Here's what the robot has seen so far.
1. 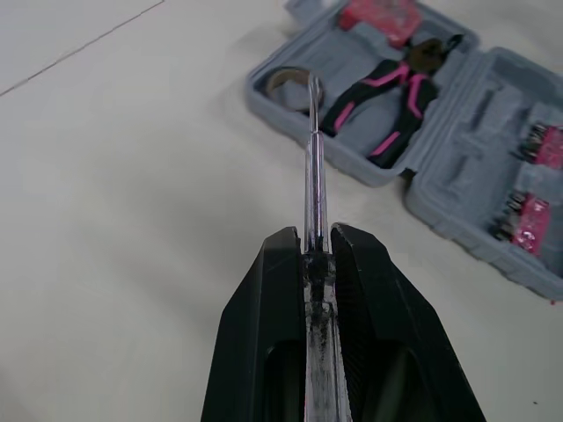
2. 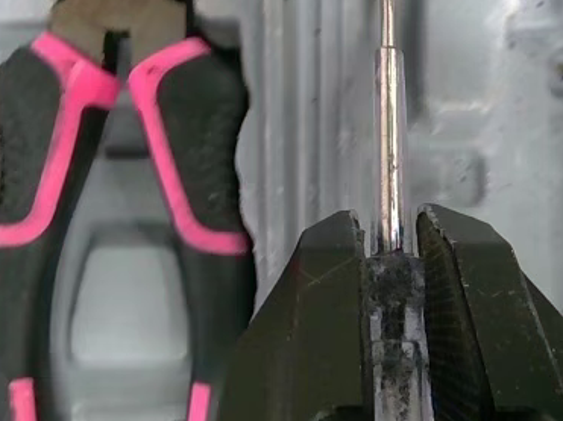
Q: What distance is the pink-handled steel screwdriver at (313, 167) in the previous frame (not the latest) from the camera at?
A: About 12.3 cm from the camera.
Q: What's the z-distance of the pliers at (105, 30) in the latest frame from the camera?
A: I'd estimate 12.4 cm.
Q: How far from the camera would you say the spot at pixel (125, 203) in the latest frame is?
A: Its depth is about 13.4 cm.
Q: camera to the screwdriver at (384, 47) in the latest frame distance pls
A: 12.0 cm, roughly.
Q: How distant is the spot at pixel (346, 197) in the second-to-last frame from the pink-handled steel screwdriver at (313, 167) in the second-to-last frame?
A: It's about 10.5 cm.
